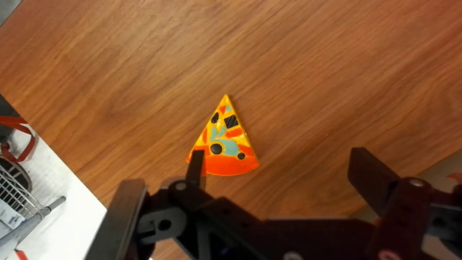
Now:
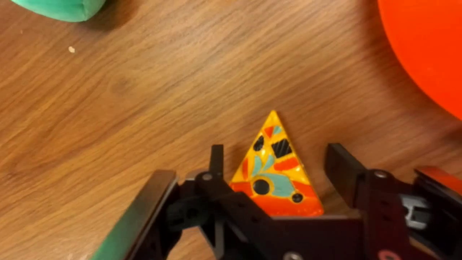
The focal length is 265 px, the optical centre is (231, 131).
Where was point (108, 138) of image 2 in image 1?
[205, 63]
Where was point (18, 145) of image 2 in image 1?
[113, 88]
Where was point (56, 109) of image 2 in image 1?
[149, 45]
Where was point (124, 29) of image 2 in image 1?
out of view
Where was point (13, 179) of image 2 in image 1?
[111, 122]
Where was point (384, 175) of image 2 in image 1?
on the gripper
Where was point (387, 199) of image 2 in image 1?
on the gripper
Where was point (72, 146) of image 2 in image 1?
[169, 77]
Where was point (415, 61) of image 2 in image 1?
out of view
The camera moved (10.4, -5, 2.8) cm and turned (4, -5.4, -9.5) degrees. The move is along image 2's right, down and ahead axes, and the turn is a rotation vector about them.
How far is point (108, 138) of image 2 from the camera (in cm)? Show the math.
In image 1: (205, 63)
Lens distortion: small
Corrected for the turn = (205, 63) rotated by (-4, 5.4, 9.5) degrees = (240, 81)
Parallax in x = 240 - 108 = 132 px
Pixels from centre = 240 - 231 = 9 px
Depth = (focal length × move right - pixels from centre × move ahead) / parallax = (265 × 10.4 - 9 × 2.8) / 132 = (2756 - 25.2) / 132 = 2730.8 / 132 = 20.7 cm
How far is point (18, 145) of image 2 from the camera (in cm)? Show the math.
In image 1: (113, 88)
Lens distortion: small
Corrected for the turn = (113, 88) rotated by (-4, 5.4, 9.5) degrees = (149, 92)
Parallax in x = 149 - 18 = 131 px
Pixels from centre = 149 - 231 = -82 px
Depth = (focal length × move right - pixels from centre × move ahead) / parallax = (265 × 10.4 - (-82) × 2.8) / 131 = (2756 - (-229.6)) / 131 = 2985.6 / 131 = 22.8 cm
